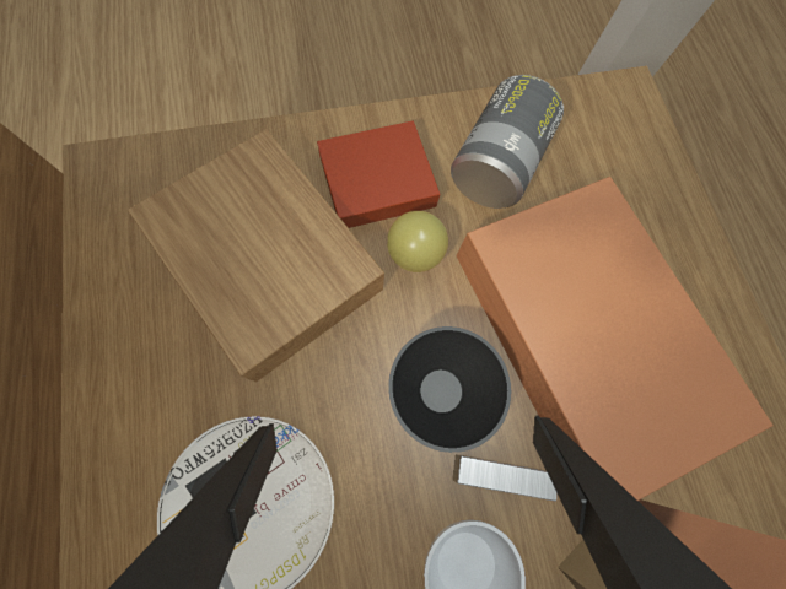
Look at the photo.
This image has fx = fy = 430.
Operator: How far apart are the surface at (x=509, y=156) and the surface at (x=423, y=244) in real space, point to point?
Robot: 11 cm
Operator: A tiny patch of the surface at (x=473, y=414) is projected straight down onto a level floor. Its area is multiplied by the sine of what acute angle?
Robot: 35 deg
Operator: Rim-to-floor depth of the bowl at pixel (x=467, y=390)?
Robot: 4 cm
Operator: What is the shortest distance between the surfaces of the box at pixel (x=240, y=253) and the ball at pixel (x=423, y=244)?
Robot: 2 cm
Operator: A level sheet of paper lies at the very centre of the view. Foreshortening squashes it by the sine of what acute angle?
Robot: 73 deg
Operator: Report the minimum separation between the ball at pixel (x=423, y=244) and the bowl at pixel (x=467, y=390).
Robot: 6 cm
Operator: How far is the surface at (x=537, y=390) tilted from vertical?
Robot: 0 deg
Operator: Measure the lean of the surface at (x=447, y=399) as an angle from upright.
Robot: 90 deg
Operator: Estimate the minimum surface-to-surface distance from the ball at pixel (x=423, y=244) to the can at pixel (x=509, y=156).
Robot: 5 cm
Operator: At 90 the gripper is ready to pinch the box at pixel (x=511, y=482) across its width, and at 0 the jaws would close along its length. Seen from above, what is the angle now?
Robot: 11 deg
